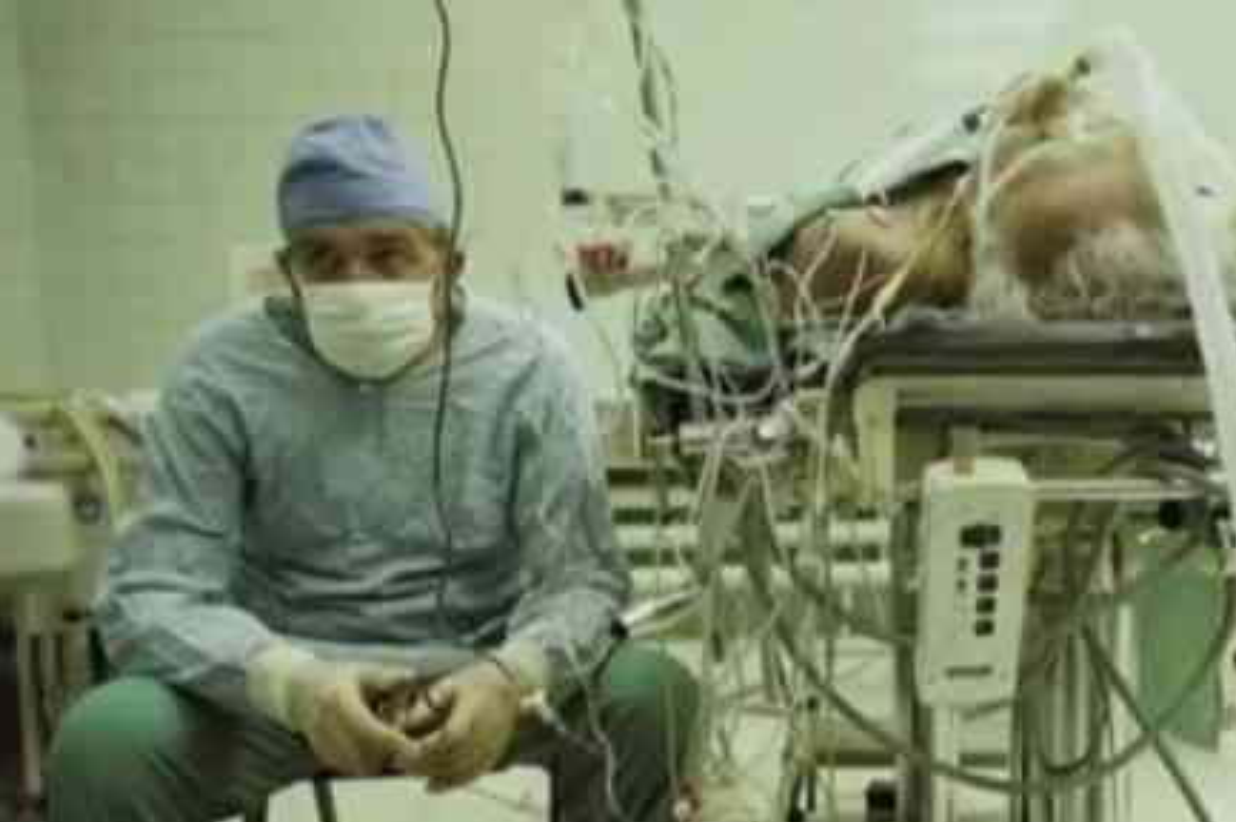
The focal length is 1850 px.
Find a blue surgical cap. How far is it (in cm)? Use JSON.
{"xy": [352, 178], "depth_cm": 211.0}
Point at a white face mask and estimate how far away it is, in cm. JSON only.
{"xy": [369, 326], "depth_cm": 212.6}
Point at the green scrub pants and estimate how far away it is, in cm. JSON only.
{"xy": [229, 769], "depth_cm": 199.2}
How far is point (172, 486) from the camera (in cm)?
209.8
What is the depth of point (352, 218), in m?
2.122
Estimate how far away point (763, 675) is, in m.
1.976
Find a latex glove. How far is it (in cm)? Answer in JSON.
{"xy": [335, 709], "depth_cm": 186.2}
